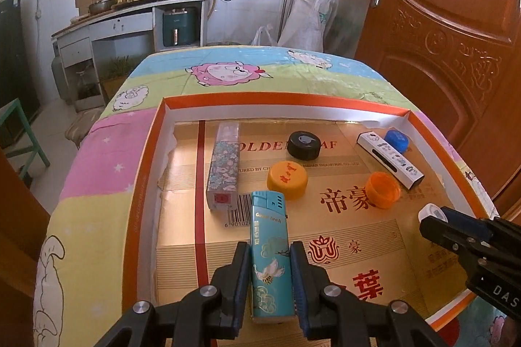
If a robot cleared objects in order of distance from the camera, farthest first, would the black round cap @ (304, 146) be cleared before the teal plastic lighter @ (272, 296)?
yes

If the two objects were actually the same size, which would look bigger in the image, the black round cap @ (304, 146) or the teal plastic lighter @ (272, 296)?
the teal plastic lighter

